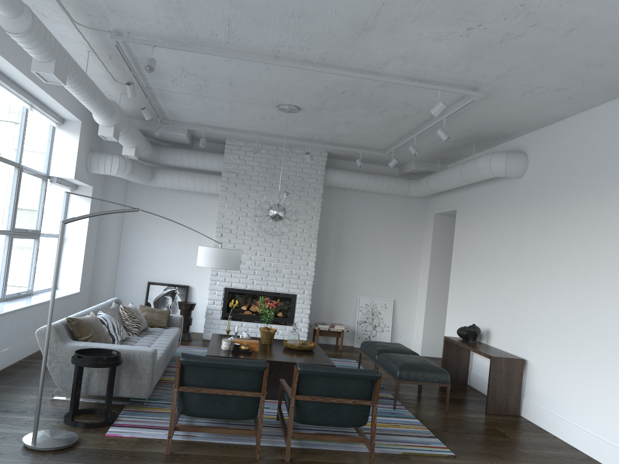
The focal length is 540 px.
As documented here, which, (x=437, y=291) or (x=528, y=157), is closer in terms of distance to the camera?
(x=528, y=157)

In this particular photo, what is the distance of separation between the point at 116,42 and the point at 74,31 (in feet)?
1.36

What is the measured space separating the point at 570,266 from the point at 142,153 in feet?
19.3

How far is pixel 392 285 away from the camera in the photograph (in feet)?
31.2

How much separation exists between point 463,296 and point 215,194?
4.38m

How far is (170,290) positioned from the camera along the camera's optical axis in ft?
29.3

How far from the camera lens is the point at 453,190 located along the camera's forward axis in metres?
8.49

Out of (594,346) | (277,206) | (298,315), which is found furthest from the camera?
(298,315)

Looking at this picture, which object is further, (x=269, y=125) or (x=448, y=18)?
(x=269, y=125)

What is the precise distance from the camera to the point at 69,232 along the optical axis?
26.1ft

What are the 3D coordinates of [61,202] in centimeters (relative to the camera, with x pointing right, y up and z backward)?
(-1547, 183, -3342)

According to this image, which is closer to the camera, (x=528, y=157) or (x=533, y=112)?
(x=533, y=112)

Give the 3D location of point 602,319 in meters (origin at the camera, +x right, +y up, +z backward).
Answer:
(2.61, -0.78, -4.77)

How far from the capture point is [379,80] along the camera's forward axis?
16.1ft

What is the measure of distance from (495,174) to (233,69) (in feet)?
11.1

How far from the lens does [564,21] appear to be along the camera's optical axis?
3.58 m

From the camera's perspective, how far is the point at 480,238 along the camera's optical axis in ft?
24.2

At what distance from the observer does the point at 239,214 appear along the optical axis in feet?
28.2

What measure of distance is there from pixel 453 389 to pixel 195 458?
403 cm

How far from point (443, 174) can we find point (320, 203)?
2063 mm

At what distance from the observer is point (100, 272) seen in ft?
28.2

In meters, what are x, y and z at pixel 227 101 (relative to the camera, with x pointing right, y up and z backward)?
(-0.99, 1.57, -6.46)

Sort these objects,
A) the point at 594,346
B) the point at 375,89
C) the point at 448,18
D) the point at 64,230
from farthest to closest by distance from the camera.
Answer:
the point at 64,230
the point at 375,89
the point at 594,346
the point at 448,18
